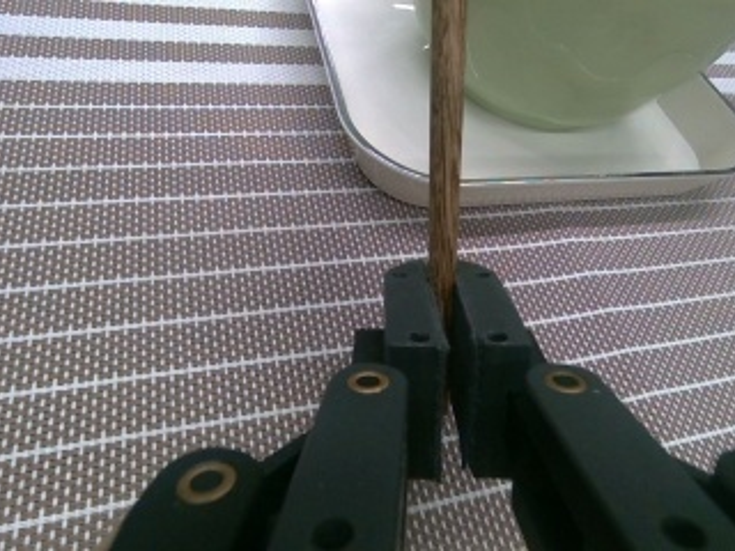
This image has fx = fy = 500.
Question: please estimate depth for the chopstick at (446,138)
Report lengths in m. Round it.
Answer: 0.09m

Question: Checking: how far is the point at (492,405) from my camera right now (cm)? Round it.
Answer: 8cm

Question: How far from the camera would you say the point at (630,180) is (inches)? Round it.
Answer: 6in

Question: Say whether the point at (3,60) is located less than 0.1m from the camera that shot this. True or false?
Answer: false

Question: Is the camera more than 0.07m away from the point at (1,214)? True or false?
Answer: true

